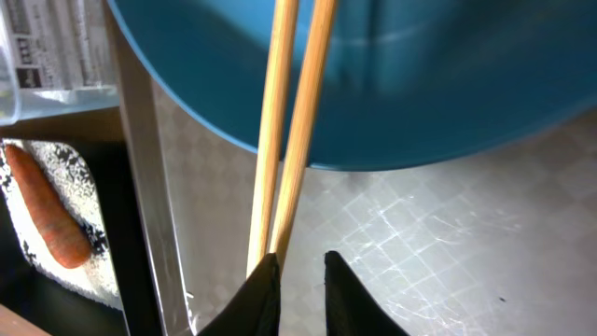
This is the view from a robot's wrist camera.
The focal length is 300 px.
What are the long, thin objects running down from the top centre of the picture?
They are a pair of light wooden sticks that look like chopsticks.
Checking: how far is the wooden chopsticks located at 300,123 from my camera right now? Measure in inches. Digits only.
3.5
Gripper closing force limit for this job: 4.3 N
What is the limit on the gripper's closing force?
4.3 N
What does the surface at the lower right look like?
It is a greyish surface with small, light speckles on it.
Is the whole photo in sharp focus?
No, the image is somewhat soft and parts of it are blurry.
